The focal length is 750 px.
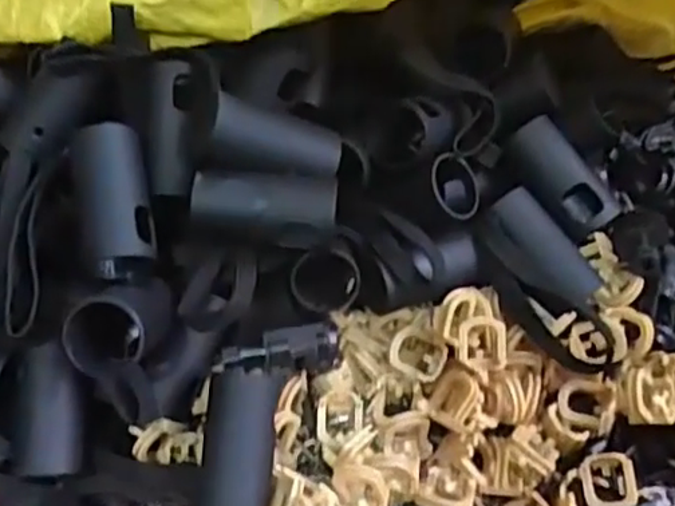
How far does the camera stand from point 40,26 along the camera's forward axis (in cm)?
37.3

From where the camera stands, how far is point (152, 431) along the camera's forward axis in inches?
13.29

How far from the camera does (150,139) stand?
33.5 centimetres

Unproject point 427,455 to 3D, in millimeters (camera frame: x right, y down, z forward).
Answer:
(40, 91, 336)

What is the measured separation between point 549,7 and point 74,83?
0.902 feet

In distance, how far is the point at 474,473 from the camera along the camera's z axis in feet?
1.071

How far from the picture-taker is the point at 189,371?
1.114 feet

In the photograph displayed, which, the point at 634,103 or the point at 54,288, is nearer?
the point at 54,288

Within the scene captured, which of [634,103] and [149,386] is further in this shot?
[634,103]

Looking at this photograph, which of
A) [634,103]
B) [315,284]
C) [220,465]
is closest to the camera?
[220,465]

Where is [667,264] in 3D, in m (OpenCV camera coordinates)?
(0.171, 0.006, 0.397)

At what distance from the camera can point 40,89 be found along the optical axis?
0.346m

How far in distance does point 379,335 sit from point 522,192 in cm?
9.7

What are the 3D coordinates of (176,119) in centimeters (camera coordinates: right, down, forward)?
(-7.2, -6.0, 33.3)

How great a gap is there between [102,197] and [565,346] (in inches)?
8.63

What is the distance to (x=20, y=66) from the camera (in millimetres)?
362

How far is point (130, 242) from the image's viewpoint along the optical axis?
309 millimetres

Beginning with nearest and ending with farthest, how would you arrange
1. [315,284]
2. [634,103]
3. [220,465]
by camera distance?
[220,465] < [315,284] < [634,103]

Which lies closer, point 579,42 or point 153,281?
point 153,281

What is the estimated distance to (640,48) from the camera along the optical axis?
1.444 feet

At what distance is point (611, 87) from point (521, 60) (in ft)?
0.297

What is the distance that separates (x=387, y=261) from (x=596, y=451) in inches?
4.90
